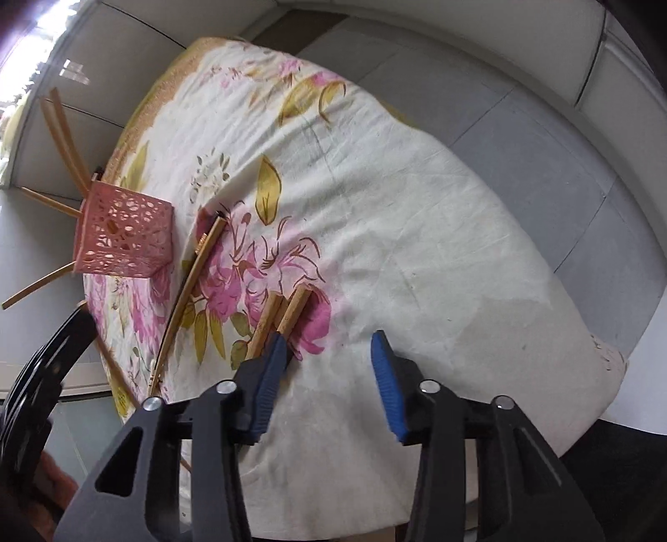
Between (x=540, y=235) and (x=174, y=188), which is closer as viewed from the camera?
(x=174, y=188)

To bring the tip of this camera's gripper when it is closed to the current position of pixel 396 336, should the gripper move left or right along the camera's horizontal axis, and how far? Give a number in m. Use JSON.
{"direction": "right", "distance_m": 0.033}

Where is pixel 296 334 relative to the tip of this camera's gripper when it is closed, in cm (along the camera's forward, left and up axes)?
(2.4, 2.1, 0.1)

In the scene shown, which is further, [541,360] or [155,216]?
[155,216]

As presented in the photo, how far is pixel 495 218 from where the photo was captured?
106 mm

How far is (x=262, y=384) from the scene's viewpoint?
0.268 feet

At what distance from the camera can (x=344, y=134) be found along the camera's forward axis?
14.8 cm

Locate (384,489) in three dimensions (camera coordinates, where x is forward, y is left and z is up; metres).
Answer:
(0.116, -0.035, -0.133)

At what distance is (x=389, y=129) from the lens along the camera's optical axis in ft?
0.441

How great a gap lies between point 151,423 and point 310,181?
151 millimetres

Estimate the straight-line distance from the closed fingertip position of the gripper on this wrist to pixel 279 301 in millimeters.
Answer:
48

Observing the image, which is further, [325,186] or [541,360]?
[325,186]

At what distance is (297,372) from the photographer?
15.1cm

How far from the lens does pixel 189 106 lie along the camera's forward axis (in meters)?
0.255

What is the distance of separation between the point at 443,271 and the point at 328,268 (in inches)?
2.50

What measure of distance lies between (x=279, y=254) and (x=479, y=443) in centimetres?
14.8

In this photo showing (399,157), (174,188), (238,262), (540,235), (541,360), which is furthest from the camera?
(540,235)

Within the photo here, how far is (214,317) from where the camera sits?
189 mm

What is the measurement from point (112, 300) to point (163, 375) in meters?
0.208

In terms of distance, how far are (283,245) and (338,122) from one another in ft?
0.298

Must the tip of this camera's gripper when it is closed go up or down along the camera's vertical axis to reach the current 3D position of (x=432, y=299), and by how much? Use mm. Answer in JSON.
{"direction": "up", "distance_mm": 25}

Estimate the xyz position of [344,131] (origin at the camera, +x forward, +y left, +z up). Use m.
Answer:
(0.148, -0.011, 0.094)

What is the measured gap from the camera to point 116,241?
0.167 meters

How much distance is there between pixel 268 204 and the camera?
0.169 m

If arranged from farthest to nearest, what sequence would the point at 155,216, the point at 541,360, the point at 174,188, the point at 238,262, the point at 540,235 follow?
1. the point at 540,235
2. the point at 174,188
3. the point at 155,216
4. the point at 238,262
5. the point at 541,360

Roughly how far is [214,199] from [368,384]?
0.580 feet

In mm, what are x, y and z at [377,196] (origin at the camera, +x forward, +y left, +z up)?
(135, -27, 44)
